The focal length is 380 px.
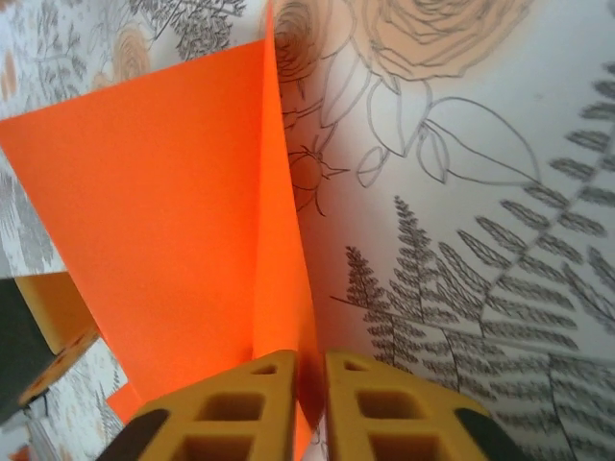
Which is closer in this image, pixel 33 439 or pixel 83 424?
pixel 83 424

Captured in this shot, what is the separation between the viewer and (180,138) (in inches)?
4.29

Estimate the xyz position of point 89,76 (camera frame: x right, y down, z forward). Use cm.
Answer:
(-12.1, -8.5, 20.8)

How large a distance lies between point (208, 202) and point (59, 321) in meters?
0.094

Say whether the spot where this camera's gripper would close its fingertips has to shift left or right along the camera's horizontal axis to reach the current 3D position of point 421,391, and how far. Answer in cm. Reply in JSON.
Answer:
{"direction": "right", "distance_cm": 2.1}

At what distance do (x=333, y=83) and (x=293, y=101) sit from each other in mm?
15

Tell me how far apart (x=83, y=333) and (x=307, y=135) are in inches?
5.26

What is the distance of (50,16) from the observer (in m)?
0.241

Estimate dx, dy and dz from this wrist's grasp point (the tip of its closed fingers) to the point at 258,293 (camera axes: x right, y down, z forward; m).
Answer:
(-0.017, -0.014, 0.029)

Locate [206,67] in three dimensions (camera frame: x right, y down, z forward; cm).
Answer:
(-2.8, -4.5, 10.4)

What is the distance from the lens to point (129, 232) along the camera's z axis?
119mm

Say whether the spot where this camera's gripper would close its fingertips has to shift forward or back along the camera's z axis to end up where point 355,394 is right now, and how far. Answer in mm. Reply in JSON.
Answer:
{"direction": "back", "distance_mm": 24}

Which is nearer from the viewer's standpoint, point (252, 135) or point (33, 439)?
point (252, 135)

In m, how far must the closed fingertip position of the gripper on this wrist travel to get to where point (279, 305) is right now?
0.020

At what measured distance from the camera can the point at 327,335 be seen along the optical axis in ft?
0.356

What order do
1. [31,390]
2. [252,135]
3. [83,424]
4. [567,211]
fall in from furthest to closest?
[83,424] → [31,390] → [252,135] → [567,211]

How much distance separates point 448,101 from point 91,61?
0.670 feet

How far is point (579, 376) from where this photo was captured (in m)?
0.067

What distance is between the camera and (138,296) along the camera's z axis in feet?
0.418

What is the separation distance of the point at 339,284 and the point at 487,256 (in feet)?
0.132

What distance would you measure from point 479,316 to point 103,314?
12.0 centimetres

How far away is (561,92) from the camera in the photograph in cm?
6.3

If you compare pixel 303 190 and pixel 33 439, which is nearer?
pixel 303 190

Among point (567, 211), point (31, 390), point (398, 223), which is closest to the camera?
point (567, 211)

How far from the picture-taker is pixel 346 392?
70 mm

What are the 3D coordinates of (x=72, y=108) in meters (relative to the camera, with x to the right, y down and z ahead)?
(-0.067, -0.035, 0.107)

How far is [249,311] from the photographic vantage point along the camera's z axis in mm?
128
